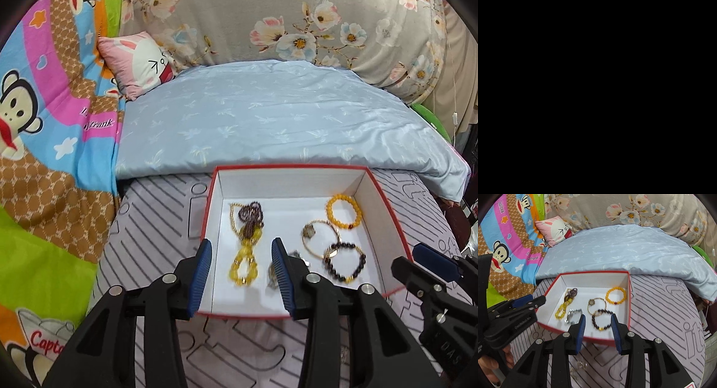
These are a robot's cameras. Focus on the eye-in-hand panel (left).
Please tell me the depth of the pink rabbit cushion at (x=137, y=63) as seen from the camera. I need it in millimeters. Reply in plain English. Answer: The pink rabbit cushion at (x=137, y=63) appears at a camera distance of 540 millimeters.
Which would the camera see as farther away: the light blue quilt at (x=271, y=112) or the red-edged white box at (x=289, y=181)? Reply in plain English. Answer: Between the light blue quilt at (x=271, y=112) and the red-edged white box at (x=289, y=181), the object deeper in the scene is the light blue quilt.
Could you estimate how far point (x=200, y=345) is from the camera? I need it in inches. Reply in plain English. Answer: Point (x=200, y=345) lies at roughly 5.9 inches from the camera.
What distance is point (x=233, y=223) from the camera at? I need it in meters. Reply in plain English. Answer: The estimated depth of point (x=233, y=223) from the camera is 0.255 meters.
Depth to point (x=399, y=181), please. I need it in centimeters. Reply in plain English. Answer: Relative to the camera, point (x=399, y=181) sits at a depth of 28.8 centimeters.
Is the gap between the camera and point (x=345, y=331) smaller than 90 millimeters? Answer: No.
